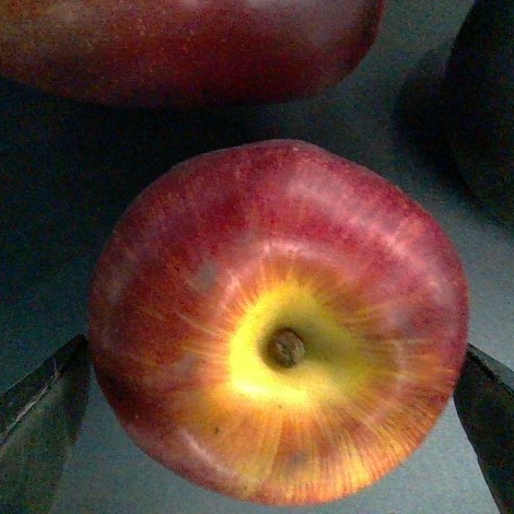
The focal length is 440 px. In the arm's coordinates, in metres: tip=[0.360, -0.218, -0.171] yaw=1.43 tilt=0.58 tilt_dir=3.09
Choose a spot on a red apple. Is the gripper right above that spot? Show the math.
Red apple: at (277, 318)
Spot straight below the gripper: (267, 354)
Offset right in the image ≈ 0.001 m
Offset up in the image ≈ 0.010 m
Image right, in the arm's axes = (cos(yaw), sin(yaw)) = (cos(1.43), sin(1.43)) = (0.140, 0.990)
Image up, in the arm's axes = (-sin(yaw), cos(yaw)) = (-0.990, 0.140)
Move = offset right × image right + offset up × image up = 0.001 × (0.140, 0.990) + 0.010 × (-0.990, 0.140) = (-0.010, 0.002) m
Target = tip + move = (0.360, -0.218) + (-0.010, 0.002) = (0.350, -0.216) m
Distance to move = √((-0.010)² + 0.002²) = 0.010 m
Lined up (within 0.02 m)? 0.010 < 0.02, so yes
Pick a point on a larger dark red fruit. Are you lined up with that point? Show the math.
Larger dark red fruit: at (158, 45)
Spot straight below the gripper: (267, 354)
Offset right in the image ≈ -0.023 m
Offset up in the image ≈ 0.062 m
Image right, in the arm's axes = (cos(yaw), sin(yaw)) = (cos(1.43), sin(1.43)) = (0.140, 0.990)
Image up, in the arm's axes = (-sin(yaw), cos(yaw)) = (-0.990, 0.140)
Move = offset right × image right + offset up × image up = -0.023 × (0.140, 0.990) + 0.062 × (-0.990, 0.140) = (-0.065, -0.014) m
Target = tip + move = (0.360, -0.218) + (-0.065, -0.014) = (0.295, -0.232) m
Distance to move = √((-0.065)² + (-0.014)²) = 0.066 m
Lined up (within 0.02 m)? 0.066 ≥ 0.02, so no
